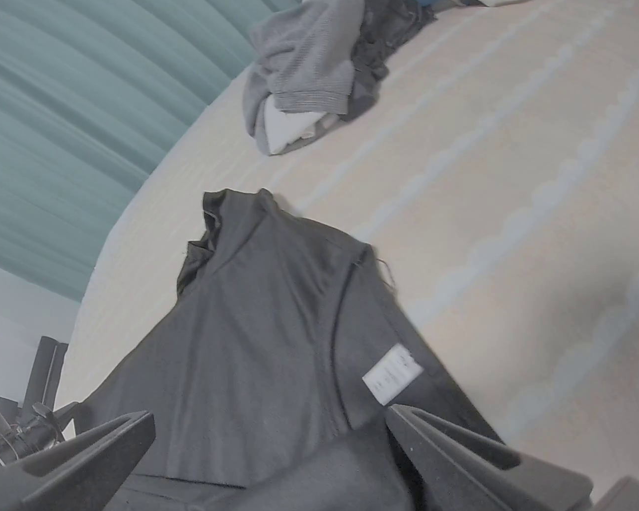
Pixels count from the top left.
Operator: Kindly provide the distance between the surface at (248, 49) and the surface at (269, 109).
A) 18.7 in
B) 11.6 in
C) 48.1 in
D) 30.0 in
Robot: C
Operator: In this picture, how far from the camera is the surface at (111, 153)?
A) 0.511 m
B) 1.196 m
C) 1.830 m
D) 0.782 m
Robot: B
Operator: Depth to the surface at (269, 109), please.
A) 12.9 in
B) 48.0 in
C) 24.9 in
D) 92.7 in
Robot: A
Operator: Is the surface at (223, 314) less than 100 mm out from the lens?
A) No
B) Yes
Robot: A
